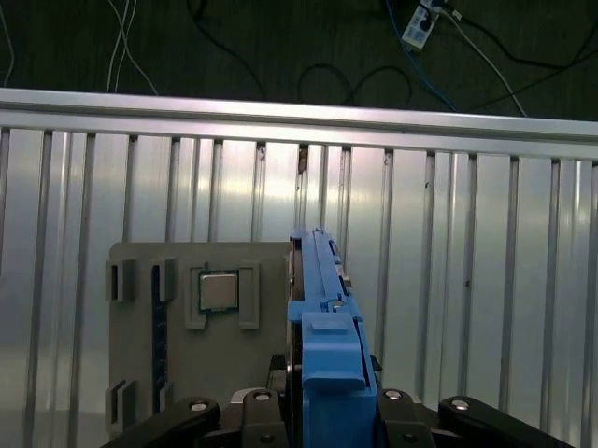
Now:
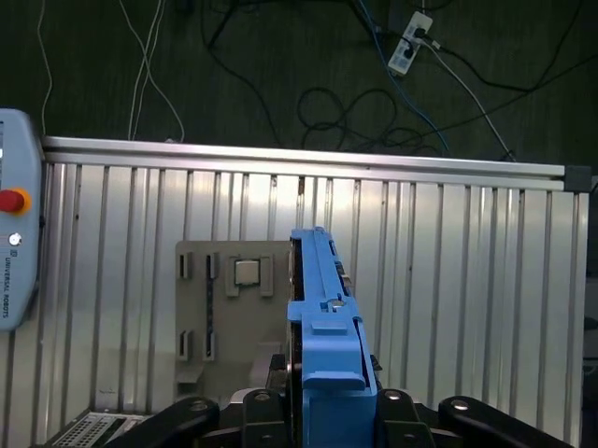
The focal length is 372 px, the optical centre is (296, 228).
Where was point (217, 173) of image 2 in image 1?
[174, 139]
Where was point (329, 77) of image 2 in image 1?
[333, 53]
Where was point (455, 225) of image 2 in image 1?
[537, 220]
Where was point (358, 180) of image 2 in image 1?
[389, 150]
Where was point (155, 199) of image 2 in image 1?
[80, 180]
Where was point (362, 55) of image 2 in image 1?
[371, 27]
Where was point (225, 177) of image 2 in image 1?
[187, 146]
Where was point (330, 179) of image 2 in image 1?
[347, 149]
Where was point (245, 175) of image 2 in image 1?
[217, 141]
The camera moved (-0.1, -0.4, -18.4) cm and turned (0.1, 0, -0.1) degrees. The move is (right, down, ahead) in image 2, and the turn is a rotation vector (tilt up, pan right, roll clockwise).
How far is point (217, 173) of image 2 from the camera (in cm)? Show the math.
Same point in image 1: (174, 139)
Lens distortion: small
Corrected for the turn = (174, 139) rotated by (-0.1, 0, 0.1) degrees = (174, 139)
Parallax in x = 174 - 217 = -43 px
Pixels from centre = 174 - 296 = -122 px
Depth = (focal length * move right - pixels from centre * move ahead) / parallax = (372 * (-0.1) - (-122) * (-18.4)) / (-43) = (-37.2 - 2244.8) / (-43) = -2282 / (-43) = 53.1 cm
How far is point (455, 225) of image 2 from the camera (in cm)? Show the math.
Same point in image 1: (537, 220)
Lens distortion: small
Corrected for the turn = (537, 220) rotated by (-0.1, 0, 0.1) degrees = (537, 221)
Parallax in x = 537 - 455 = 82 px
Pixels from centre = 537 - 296 = 241 px
Depth = (focal length * move right - pixels from centre * move ahead) / parallax = (372 * (-0.1) - 241 * (-18.4)) / 82 = (-37.2 - (-4434.4)) / 82 = 4397.2 / 82 = 53.6 cm
